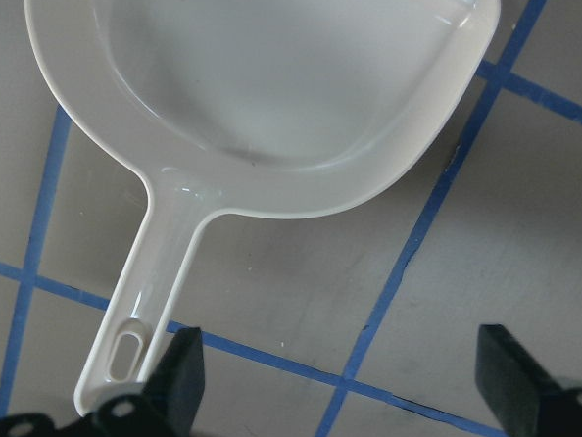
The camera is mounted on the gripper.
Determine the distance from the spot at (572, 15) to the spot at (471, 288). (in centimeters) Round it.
Around 18 cm.

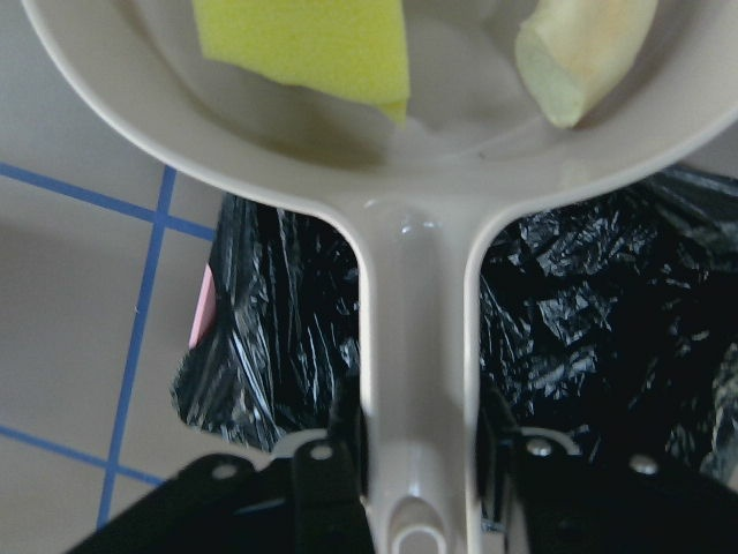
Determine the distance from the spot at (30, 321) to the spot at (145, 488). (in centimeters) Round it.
Around 17 cm.

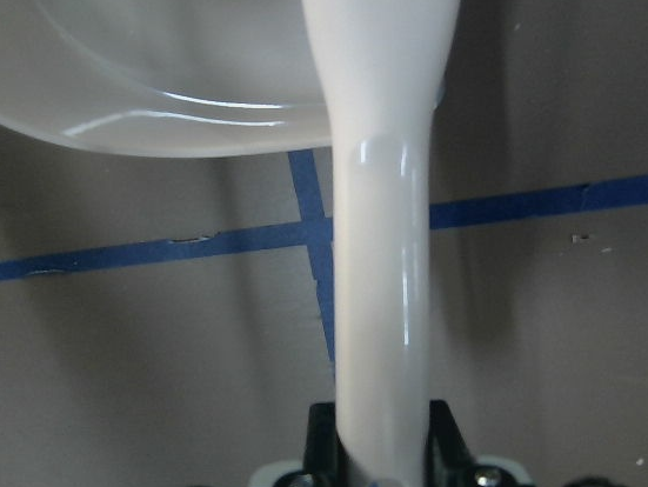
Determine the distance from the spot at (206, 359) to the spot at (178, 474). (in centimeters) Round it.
Around 7 cm.

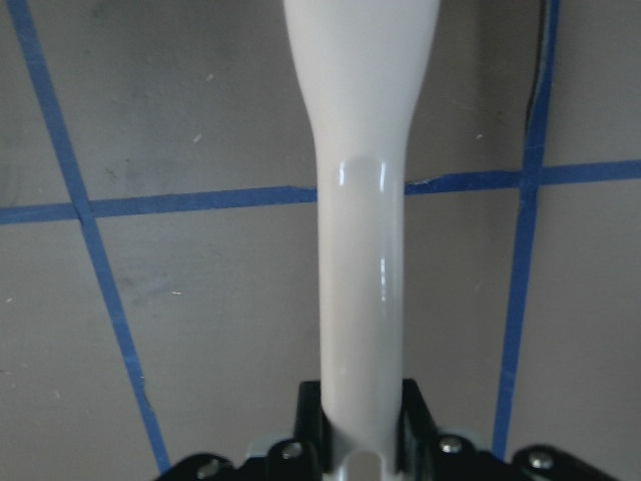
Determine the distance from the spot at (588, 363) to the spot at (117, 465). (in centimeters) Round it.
Around 33 cm.

